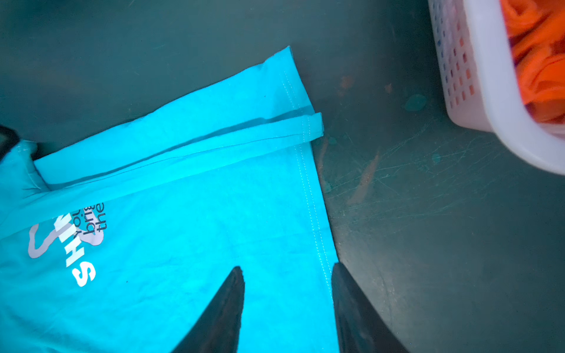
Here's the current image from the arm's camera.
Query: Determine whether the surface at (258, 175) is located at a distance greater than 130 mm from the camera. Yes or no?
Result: yes
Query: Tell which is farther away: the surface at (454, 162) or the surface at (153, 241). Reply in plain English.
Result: The surface at (153, 241), by depth.
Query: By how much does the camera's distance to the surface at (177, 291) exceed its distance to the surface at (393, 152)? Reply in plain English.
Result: The gap is 46 mm.
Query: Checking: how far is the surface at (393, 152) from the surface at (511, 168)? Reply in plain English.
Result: Estimated: 99 mm.
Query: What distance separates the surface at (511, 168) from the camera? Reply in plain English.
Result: 178 mm.
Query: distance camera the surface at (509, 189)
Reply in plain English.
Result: It's 179 mm away.
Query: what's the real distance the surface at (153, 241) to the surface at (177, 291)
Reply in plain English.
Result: Straight line: 62 mm.
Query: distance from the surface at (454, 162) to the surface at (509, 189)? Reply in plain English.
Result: roughly 48 mm
